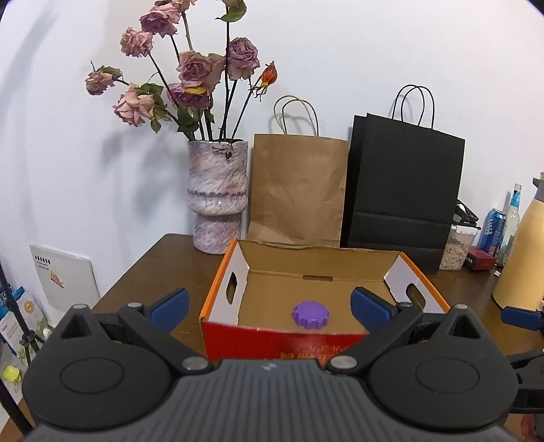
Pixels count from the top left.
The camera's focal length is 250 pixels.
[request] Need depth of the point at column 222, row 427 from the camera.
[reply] From where the picture was taken, the point at column 222, row 427 is about 1.5 inches away.
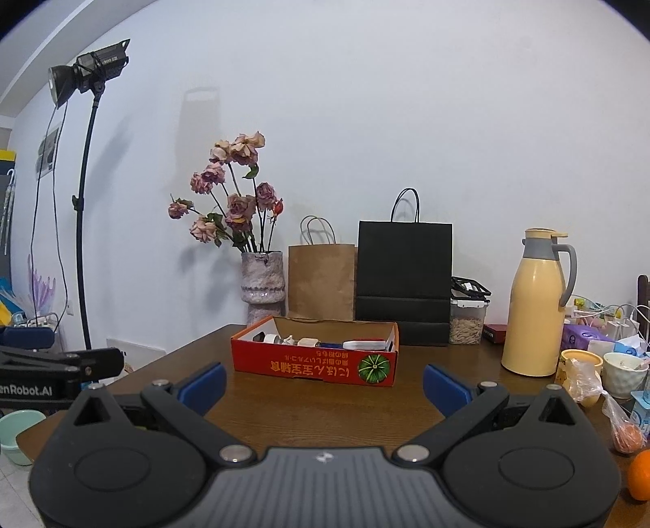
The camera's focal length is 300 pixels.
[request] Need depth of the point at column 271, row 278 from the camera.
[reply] From where the picture was taken, the point at column 271, row 278 is about 33.3 inches away.
